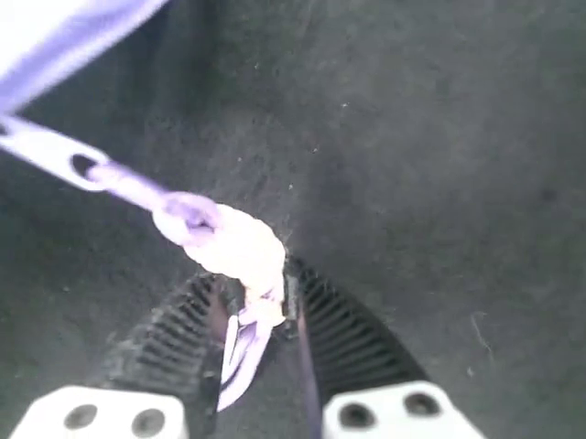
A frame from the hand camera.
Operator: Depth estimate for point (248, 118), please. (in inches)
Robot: 5.8 inches
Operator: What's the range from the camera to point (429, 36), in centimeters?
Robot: 14.0 centimeters
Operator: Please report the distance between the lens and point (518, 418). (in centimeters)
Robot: 18.5 centimeters
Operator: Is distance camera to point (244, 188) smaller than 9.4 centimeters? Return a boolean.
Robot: False
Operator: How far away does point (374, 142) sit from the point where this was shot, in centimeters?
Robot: 15.0 centimeters
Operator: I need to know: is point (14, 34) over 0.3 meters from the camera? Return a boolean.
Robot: False
